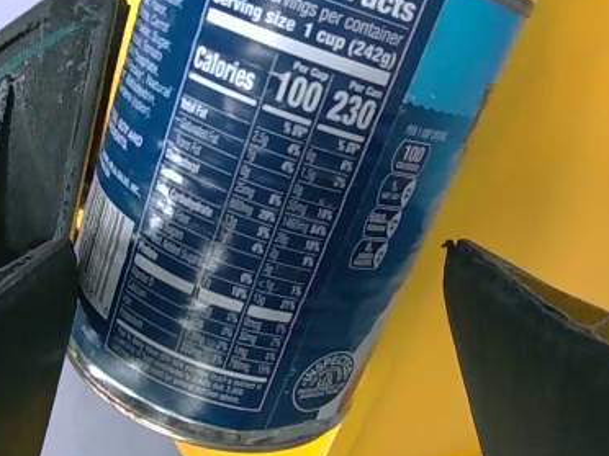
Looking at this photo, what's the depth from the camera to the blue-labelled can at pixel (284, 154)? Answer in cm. about 11.6cm
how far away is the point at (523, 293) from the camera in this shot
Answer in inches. about 4.4in
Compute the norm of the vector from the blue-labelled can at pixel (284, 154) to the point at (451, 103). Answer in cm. about 3.4cm
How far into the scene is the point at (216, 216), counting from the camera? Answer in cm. about 12.1cm
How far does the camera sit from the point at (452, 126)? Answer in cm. about 12.6cm
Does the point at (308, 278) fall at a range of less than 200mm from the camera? yes
